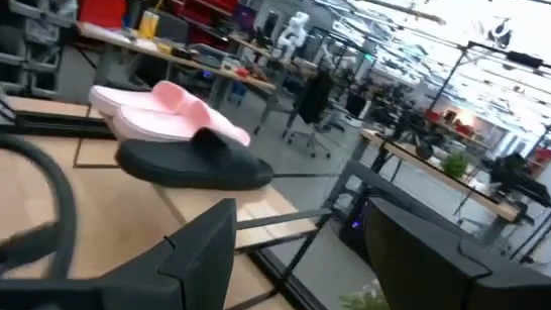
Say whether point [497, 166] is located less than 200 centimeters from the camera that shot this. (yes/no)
No
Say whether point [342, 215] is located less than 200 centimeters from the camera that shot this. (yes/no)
No
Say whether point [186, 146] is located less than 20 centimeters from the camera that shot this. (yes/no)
No
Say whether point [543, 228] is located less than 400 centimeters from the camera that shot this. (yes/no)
Yes
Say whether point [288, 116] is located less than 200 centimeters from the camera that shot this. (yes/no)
No
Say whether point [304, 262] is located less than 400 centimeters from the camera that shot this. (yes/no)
Yes
